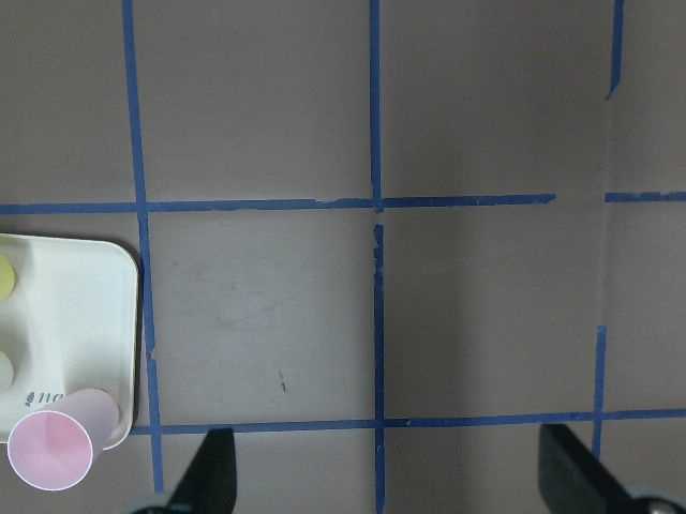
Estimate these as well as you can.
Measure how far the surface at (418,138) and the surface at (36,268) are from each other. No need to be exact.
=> Close to 41 cm.
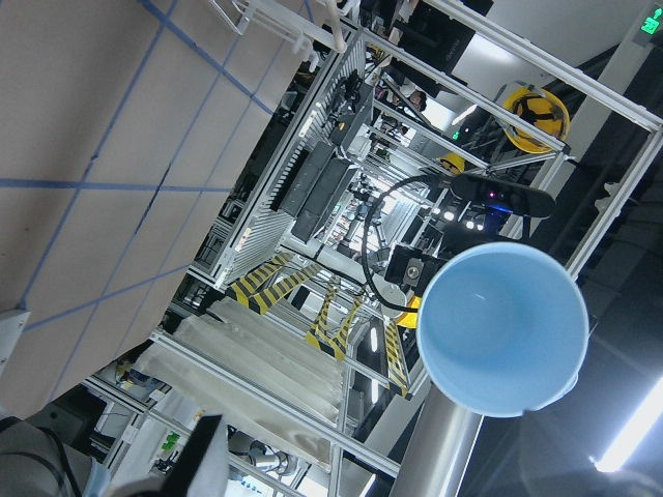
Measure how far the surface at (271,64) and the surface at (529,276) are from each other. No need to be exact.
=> Close to 94 cm.
